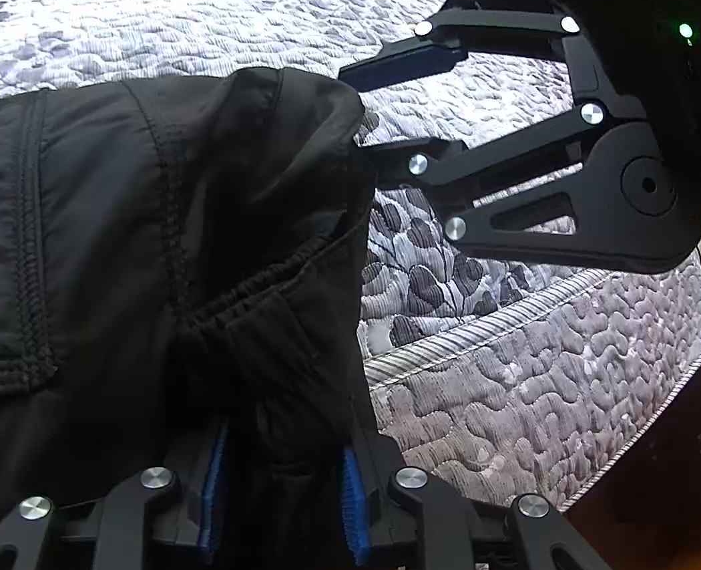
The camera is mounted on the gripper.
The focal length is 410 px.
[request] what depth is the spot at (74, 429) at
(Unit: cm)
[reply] I'd estimate 7.6cm.
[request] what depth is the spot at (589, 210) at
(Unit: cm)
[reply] I'd estimate 9.9cm.
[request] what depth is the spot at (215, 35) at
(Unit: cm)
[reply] I'd estimate 26.6cm.
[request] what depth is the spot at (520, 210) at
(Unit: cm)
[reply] I'd estimate 11.4cm.
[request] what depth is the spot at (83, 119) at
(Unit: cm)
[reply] I'd estimate 9.3cm.
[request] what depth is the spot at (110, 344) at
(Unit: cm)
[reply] I'd estimate 8.2cm.
